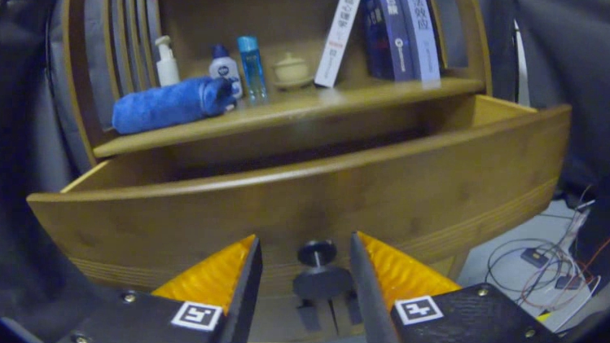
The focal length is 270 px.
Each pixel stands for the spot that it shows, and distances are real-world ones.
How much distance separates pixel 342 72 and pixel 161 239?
55.8 centimetres

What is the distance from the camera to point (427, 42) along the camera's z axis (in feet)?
1.094

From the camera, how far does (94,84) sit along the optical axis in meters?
0.568

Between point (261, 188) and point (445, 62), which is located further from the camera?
point (445, 62)

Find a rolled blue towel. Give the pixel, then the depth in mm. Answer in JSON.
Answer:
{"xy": [172, 103], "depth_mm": 309}

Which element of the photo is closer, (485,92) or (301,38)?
(485,92)

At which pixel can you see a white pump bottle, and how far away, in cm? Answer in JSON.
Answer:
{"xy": [168, 63], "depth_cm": 45.4}

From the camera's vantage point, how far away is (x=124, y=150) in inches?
10.81

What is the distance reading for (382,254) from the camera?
124 millimetres

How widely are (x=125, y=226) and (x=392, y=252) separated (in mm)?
179

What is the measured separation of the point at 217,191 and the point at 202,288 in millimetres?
74

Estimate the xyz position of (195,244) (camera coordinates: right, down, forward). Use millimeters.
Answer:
(-75, 60, 171)

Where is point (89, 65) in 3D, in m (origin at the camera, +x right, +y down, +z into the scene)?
(-0.648, -0.330, 0.538)

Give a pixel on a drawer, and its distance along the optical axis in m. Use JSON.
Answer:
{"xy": [299, 192], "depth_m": 0.158}

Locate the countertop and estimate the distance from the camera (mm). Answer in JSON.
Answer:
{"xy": [299, 109], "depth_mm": 283}

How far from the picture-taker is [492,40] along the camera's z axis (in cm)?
65.4

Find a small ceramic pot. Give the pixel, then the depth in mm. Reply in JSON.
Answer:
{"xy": [291, 71], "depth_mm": 486}

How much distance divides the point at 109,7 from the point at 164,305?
0.495 metres

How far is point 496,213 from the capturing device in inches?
7.66

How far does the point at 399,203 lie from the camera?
0.171m

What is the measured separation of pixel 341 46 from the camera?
409mm

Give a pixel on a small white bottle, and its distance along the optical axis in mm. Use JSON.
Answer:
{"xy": [224, 65], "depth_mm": 499}

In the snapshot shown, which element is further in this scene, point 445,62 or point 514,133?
point 445,62
